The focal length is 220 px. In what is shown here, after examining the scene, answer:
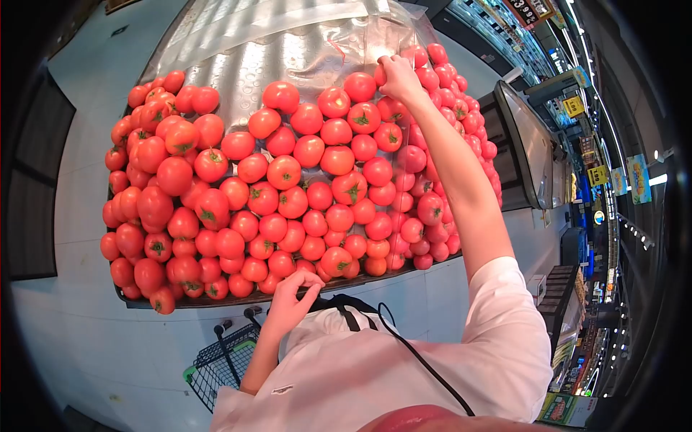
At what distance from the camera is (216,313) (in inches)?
46.37

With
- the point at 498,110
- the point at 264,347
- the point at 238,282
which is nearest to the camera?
the point at 264,347

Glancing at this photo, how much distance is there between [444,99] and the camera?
54.4 centimetres

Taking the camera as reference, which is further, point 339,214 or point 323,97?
point 339,214

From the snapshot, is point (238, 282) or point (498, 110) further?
point (498, 110)

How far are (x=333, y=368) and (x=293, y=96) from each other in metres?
0.486

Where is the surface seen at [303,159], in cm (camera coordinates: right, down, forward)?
(-8.3, -13.0, 46.2)

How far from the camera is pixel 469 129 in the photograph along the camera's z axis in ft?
2.026

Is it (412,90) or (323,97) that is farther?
(323,97)

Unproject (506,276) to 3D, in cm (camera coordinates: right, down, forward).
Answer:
(20.0, 6.9, 20.9)

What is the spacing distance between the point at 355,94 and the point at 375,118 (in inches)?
2.86

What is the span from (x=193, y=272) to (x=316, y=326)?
318mm

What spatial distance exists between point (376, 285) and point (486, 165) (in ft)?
3.860

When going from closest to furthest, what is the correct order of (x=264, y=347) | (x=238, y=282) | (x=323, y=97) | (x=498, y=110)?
(x=264, y=347) → (x=323, y=97) → (x=238, y=282) → (x=498, y=110)

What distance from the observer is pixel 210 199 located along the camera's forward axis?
359mm

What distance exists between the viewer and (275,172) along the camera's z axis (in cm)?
43.2

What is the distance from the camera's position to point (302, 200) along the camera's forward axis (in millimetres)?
493

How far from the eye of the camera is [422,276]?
1.751 m

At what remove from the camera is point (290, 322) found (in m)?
0.368

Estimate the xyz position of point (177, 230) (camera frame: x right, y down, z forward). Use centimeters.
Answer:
(-33.9, 2.3, 36.6)

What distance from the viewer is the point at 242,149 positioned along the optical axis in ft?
1.310

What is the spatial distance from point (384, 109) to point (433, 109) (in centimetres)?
14.9

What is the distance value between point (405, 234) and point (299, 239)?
30.0 centimetres
